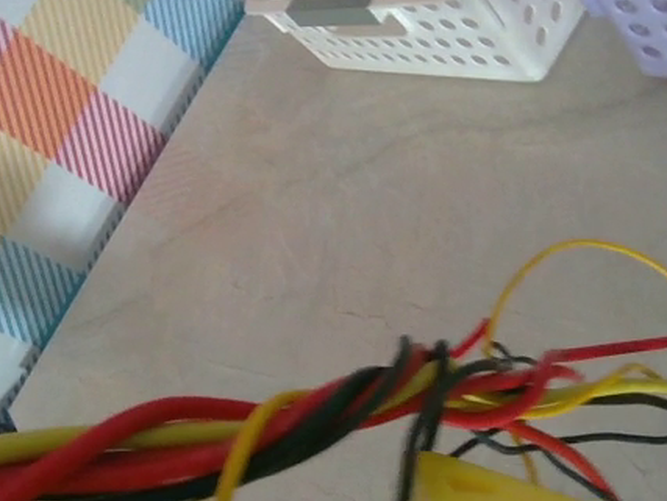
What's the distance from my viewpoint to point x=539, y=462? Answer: 9.5 in
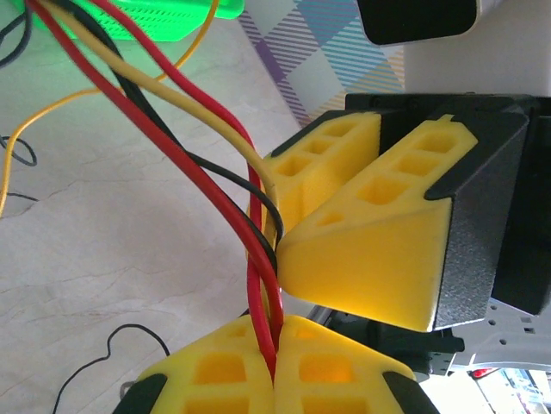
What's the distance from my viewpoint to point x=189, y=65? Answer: 17.5 in
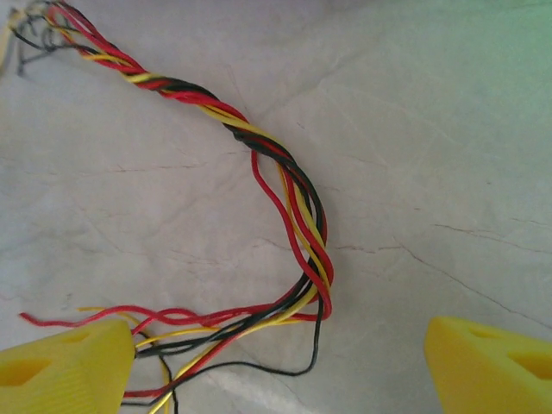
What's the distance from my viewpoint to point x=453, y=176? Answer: 5.5 in
